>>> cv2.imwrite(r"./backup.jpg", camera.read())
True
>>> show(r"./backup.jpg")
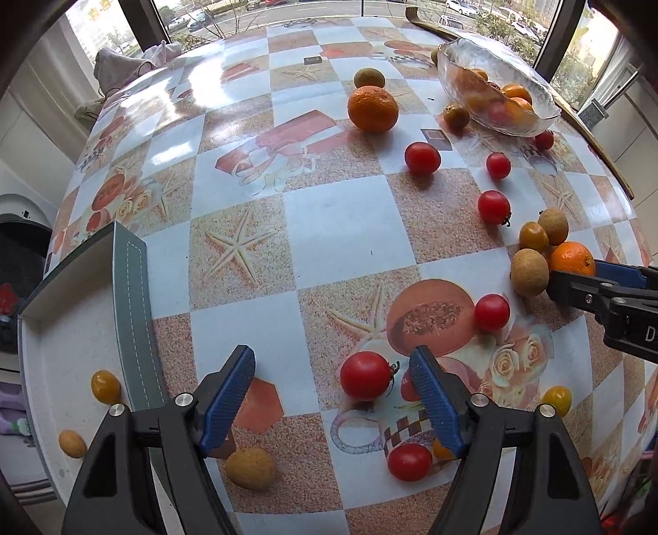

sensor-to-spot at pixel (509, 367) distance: 113 millimetres
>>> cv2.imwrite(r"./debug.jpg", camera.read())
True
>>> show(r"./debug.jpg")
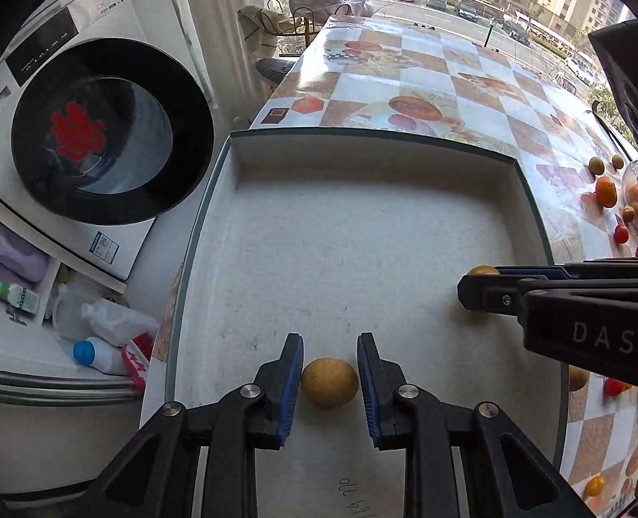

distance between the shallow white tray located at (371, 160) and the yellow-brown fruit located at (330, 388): 146 millimetres
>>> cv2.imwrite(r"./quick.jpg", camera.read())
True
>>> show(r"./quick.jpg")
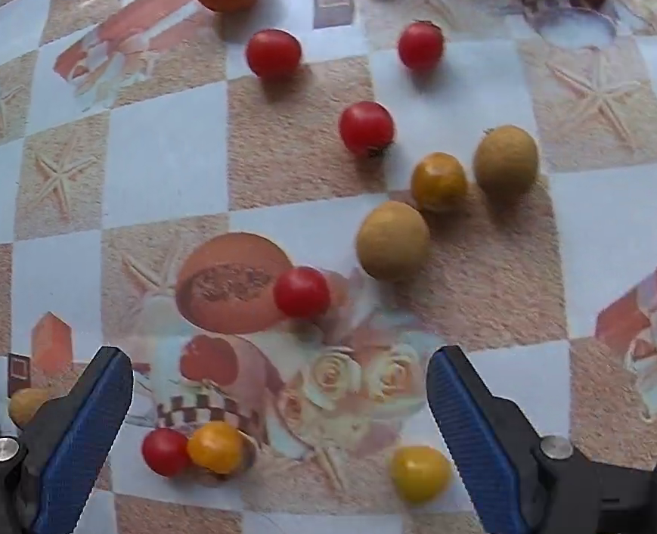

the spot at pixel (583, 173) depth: 164 millimetres
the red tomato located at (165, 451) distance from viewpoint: 166 millimetres
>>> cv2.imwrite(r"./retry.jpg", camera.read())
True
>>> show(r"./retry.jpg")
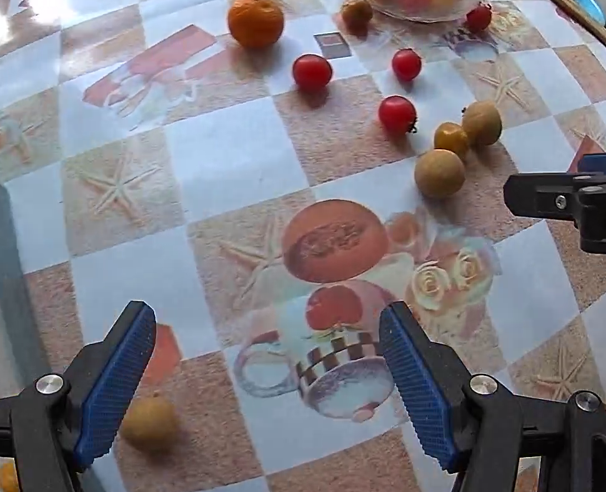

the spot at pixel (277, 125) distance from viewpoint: 206 millimetres
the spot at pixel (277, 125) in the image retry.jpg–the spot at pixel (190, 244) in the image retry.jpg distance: 82 millimetres
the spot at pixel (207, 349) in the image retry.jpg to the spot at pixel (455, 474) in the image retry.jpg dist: 138 millimetres
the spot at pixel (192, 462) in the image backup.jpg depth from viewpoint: 45 millimetres
